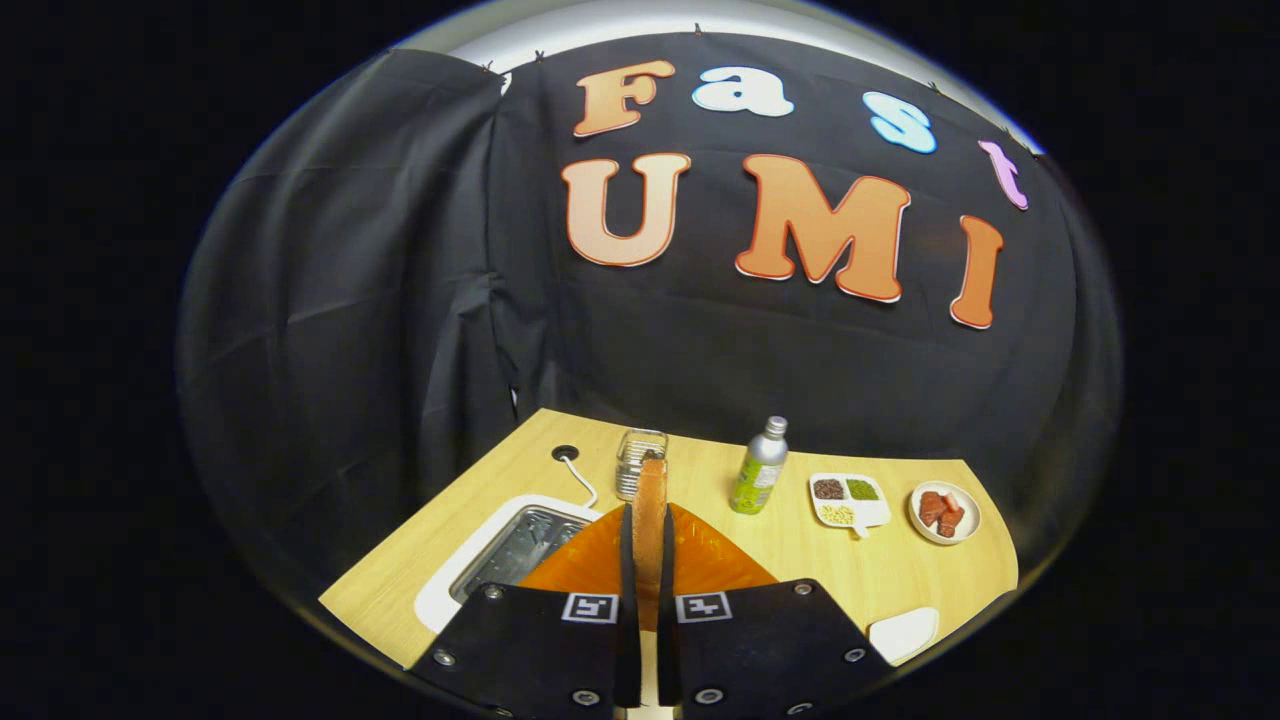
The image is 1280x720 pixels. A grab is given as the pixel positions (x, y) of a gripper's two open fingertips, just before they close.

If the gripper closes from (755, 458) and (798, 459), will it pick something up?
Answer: No

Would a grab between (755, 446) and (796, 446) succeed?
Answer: No

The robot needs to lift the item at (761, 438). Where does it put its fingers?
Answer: [[751, 433], [791, 436]]

